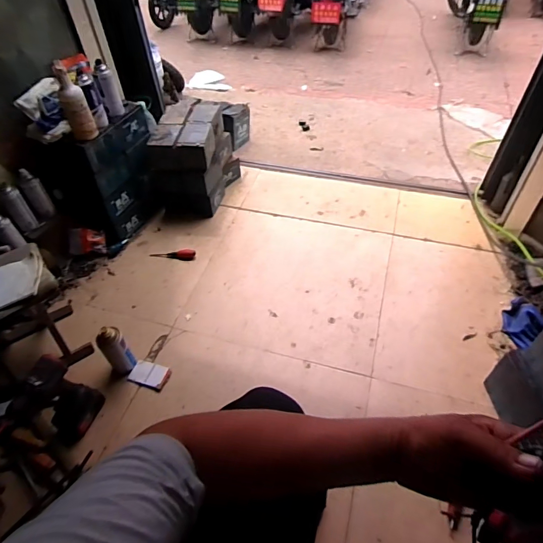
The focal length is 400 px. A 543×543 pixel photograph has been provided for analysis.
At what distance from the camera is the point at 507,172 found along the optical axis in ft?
4.790

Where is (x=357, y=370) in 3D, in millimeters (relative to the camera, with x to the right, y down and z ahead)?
(243, 278, 1118)

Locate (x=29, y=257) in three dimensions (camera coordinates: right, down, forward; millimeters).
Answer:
(-637, -38, 1041)

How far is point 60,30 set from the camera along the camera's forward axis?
4.265 feet

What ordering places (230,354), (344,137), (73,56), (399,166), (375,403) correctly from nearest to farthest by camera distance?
1. (375,403)
2. (230,354)
3. (73,56)
4. (399,166)
5. (344,137)

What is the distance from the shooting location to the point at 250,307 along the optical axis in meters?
1.283

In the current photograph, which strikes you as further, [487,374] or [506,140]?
[506,140]

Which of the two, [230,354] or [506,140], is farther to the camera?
[506,140]

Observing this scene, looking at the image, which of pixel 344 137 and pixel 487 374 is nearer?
pixel 487 374

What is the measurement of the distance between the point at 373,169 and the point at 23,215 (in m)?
1.399

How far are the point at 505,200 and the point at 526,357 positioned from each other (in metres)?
0.795

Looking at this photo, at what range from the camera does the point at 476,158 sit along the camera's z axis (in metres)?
1.929

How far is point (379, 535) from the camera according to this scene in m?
0.865

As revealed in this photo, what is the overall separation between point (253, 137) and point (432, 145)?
93.2 centimetres

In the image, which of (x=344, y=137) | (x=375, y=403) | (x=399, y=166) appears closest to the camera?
(x=375, y=403)

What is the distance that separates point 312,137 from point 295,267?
1.021m

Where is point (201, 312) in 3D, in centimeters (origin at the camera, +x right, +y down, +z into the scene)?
(-22.9, 13.4, 129.2)

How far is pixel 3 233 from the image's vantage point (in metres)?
1.202

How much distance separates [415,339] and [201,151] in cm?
95.1

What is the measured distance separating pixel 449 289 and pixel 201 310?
820mm

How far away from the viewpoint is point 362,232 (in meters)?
1.515

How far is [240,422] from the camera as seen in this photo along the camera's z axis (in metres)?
0.424

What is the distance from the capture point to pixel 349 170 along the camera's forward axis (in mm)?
1801
